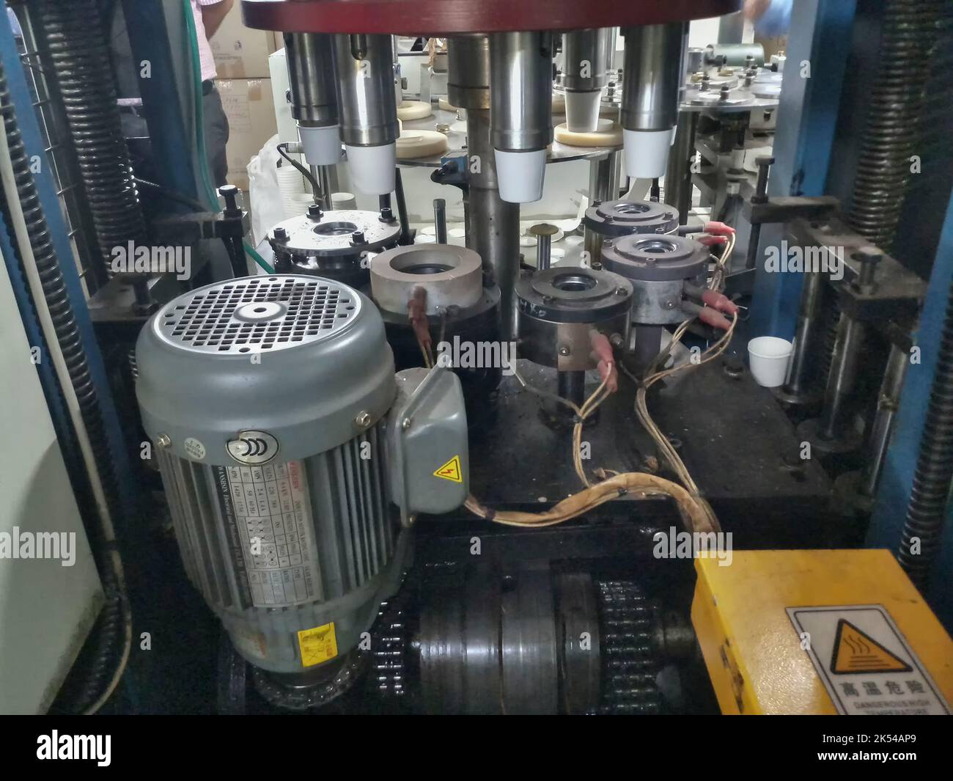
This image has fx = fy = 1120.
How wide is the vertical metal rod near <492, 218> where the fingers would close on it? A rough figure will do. roughly 6 cm
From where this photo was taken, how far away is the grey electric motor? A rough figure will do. roughly 86 cm
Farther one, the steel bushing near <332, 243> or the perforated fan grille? the steel bushing
